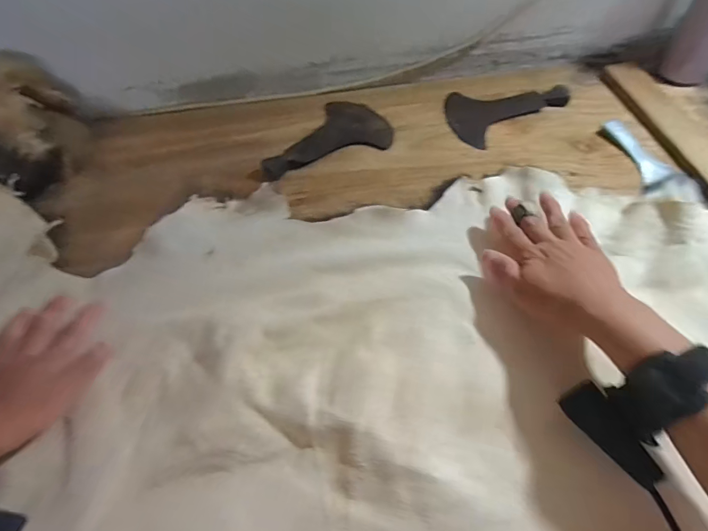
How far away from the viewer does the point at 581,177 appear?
43.8 centimetres

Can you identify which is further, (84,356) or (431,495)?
(84,356)

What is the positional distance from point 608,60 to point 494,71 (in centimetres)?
15.5

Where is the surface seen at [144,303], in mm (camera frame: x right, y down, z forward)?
(-191, 35, 377)

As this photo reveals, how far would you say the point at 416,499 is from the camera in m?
0.273

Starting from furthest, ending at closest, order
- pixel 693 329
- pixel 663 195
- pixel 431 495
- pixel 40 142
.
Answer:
pixel 40 142
pixel 663 195
pixel 693 329
pixel 431 495

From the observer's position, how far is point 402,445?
287 mm

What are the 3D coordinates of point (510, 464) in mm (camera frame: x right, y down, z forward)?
(115, 145, 281)

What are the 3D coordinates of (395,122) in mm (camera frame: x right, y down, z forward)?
(56, -188, 518)

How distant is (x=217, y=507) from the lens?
0.285 meters

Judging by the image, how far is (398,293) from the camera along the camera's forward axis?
37.3 centimetres

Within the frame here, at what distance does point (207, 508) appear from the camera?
11.21 inches

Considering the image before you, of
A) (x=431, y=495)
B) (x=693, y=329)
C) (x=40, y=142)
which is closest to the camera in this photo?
(x=431, y=495)

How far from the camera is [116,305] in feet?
1.242

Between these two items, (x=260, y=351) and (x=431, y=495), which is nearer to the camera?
(x=431, y=495)

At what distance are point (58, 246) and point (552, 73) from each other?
649 millimetres

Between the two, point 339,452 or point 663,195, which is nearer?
point 339,452

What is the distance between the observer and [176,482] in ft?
0.962

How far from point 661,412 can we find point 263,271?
12.87 inches

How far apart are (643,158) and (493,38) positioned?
0.256 m

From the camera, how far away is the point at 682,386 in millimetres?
218

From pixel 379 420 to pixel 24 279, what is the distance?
0.371 metres

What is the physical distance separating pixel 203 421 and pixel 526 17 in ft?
1.977
